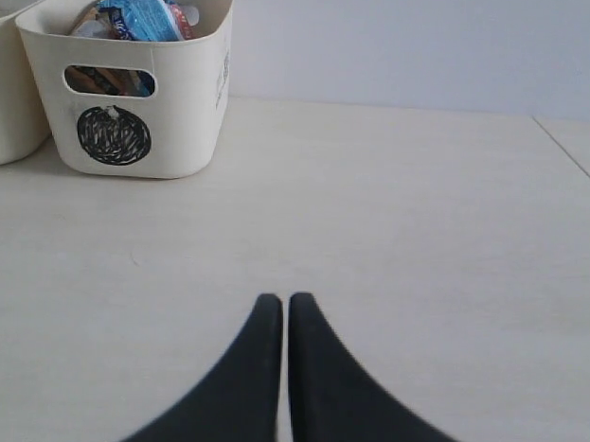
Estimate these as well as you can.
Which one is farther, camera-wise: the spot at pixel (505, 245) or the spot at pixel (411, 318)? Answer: The spot at pixel (505, 245).
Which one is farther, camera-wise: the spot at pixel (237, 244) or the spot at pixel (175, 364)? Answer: The spot at pixel (237, 244).
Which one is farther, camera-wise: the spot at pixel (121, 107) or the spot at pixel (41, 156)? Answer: The spot at pixel (41, 156).
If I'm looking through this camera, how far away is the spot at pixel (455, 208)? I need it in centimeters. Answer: 47.2cm.
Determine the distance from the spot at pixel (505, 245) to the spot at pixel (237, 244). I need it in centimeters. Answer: 24.3cm.
